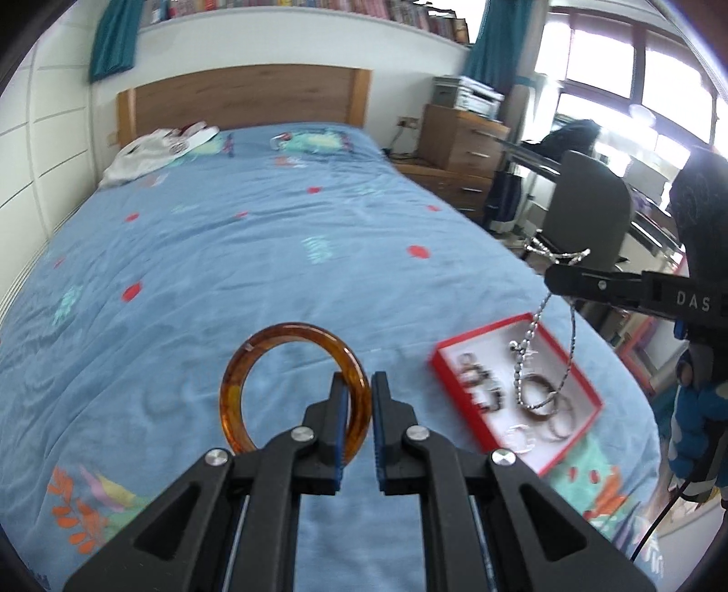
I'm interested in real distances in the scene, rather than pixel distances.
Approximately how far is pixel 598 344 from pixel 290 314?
0.586 m

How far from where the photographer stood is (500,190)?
4.926 feet

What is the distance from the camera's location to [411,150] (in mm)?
1801

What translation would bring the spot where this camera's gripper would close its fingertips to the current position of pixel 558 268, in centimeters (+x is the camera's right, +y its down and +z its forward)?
(11.9, -5.7, 0.5)

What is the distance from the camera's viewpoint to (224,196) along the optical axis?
67.1 cm

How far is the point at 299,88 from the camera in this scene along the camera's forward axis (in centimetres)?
123.1

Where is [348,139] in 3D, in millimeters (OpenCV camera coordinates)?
(-59, -820, 1197)

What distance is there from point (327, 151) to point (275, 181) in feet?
1.556

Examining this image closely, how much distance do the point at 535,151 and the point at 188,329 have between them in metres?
1.692

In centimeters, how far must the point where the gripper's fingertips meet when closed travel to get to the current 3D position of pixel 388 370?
20.3

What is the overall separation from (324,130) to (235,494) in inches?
58.26

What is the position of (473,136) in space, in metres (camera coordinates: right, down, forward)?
(0.726, -1.090, 1.443)

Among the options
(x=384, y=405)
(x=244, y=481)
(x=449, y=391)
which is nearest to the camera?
(x=244, y=481)

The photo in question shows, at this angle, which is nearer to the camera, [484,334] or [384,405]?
[384,405]

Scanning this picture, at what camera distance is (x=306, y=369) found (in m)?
0.313

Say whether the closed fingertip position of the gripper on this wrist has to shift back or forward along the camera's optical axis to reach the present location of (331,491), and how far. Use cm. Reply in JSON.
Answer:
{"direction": "back", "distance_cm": 6.3}

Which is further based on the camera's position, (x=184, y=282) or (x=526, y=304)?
(x=526, y=304)

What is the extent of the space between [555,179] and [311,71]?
1473mm

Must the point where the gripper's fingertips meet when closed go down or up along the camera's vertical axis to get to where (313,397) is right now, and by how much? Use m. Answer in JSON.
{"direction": "down", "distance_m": 0.064}

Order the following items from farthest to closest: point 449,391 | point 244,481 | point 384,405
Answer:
point 449,391 → point 384,405 → point 244,481

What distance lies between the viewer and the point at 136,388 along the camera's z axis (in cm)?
24.5

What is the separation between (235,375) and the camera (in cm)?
12.1

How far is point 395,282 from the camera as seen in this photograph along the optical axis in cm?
46.4

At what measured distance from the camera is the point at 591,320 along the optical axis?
1162 mm

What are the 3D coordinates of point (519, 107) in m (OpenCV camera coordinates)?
(1.131, -1.412, 1.364)

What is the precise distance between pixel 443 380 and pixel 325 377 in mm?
142

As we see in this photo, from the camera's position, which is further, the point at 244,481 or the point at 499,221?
the point at 499,221
